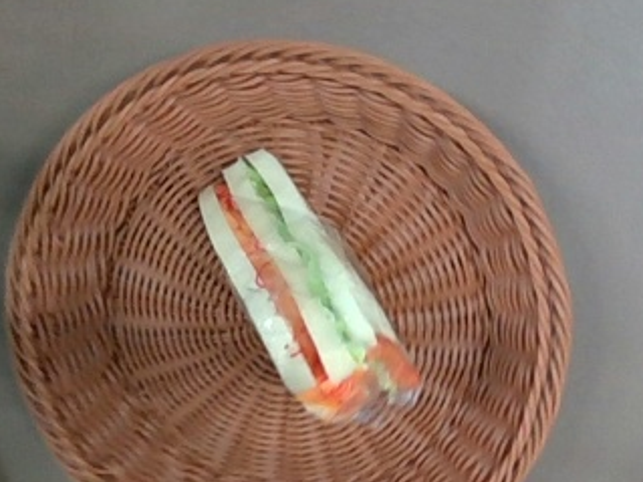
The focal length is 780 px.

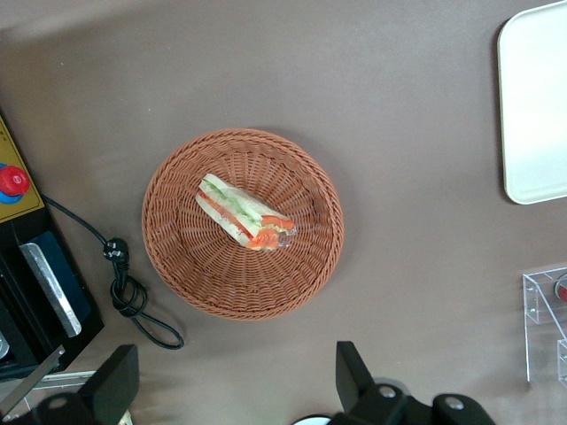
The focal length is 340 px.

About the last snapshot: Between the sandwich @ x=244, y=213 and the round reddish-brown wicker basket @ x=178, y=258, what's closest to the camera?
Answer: sandwich
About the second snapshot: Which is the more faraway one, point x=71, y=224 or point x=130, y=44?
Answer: point x=71, y=224
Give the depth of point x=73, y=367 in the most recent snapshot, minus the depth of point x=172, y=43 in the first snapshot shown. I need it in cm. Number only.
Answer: 20.7
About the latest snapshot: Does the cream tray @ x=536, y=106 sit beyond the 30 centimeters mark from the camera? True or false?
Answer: True.
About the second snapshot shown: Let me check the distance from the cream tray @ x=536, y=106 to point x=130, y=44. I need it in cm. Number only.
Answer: 57.5
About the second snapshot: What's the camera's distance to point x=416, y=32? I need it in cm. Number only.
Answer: 46.1
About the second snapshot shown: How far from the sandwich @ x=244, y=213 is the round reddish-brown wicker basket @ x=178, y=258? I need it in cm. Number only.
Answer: 17.6
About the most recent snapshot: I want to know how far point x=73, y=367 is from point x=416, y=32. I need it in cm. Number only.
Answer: 80.6
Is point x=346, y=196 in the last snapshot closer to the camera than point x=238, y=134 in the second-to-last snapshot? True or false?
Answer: False.
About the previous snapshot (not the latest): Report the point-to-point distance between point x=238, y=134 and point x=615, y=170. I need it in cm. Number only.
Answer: 20.1
